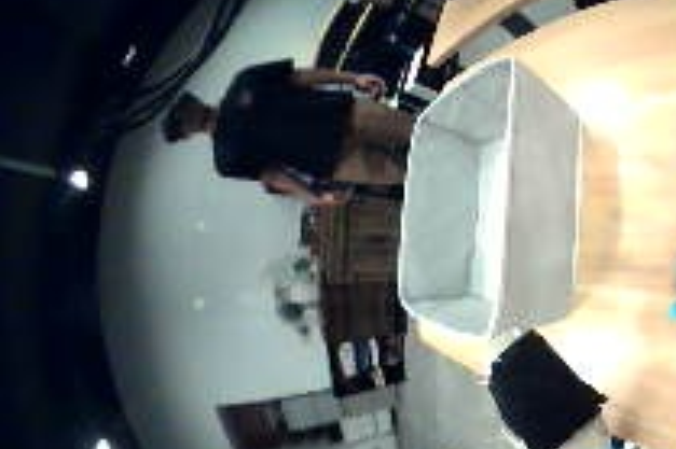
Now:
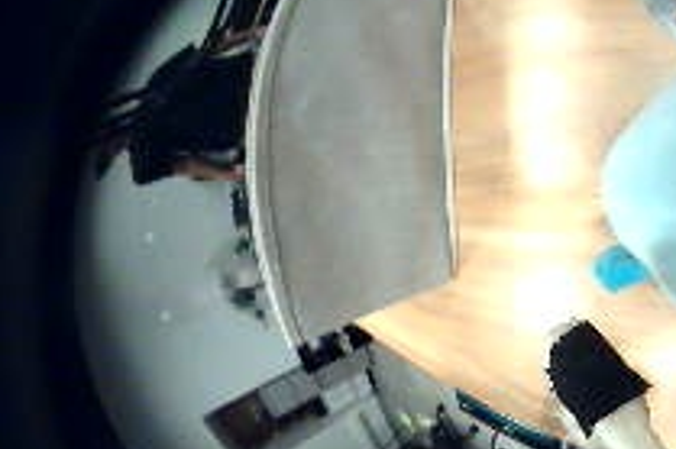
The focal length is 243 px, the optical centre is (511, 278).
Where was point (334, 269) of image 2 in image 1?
[526, 295]
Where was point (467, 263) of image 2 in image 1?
[580, 306]
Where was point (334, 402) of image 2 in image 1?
[352, 431]
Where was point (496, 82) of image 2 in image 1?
[615, 198]
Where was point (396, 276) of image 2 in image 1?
[547, 307]
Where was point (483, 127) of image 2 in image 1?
[604, 224]
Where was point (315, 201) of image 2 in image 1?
[526, 254]
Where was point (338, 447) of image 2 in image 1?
out of view
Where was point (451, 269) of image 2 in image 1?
[569, 310]
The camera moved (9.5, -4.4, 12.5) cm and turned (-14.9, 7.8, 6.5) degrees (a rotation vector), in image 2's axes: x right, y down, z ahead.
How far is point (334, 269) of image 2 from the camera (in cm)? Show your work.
In image 1: (526, 295)
Lens distortion: too large to triangulate
Depth ≈ 14.0 cm
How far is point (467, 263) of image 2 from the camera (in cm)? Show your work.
In image 1: (580, 306)
Lens distortion: small
With the camera's turn undone = (580, 306) rotated by (14.9, -7.8, -6.5) degrees = (545, 237)
Parallax in x = 545 - 467 = 78 px
Pixels from centre = 545 - 511 = 34 px
Depth = (focal length * move right - pixels from centre * move ahead) / parallax = (243 * 9.5 - 34 * 12.5) / 78 = (2308.5 - 425) / 78 = 1883.5 / 78 = 24.1 cm
